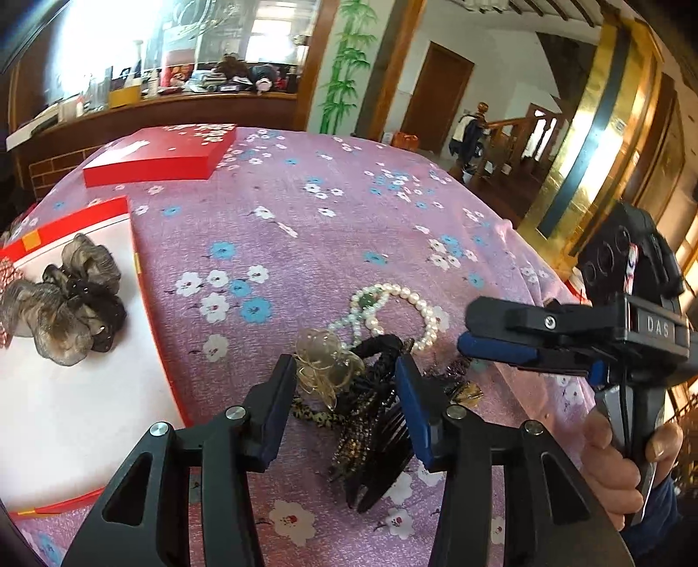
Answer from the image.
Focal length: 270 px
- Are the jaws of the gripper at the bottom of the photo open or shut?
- Open
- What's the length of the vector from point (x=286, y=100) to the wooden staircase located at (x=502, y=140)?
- It's about 288.1 cm.
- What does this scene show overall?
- A black gripper reaches over a cloth-covered table toward a small heap of hair accessories and beads, next to a shallow white-lined container holding scrunchie-like items. At the right, a hand holds a second black gripper device. Behind the table are a cluttered ledge, a wooden door and a staircase.
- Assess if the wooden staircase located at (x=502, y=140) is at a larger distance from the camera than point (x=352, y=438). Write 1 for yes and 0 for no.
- 1
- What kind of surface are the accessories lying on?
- They are on a table covered with a purple cloth patterned with white and blue flowers.
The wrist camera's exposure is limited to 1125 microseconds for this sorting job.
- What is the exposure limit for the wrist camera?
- 1125 microseconds
